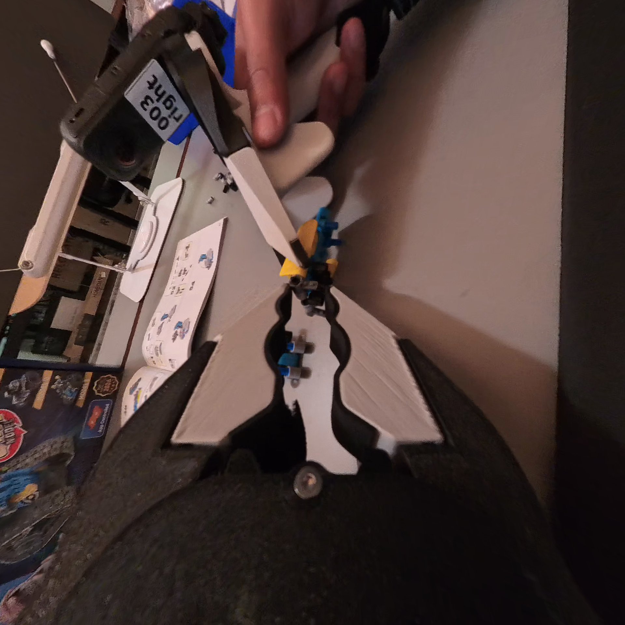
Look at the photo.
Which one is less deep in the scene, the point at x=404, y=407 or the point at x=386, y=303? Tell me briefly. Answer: It looks like the point at x=404, y=407 is nearer.
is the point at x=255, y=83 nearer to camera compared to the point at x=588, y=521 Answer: nope
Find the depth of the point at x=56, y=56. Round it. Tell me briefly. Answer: The point at x=56, y=56 sits about 32 cm away.
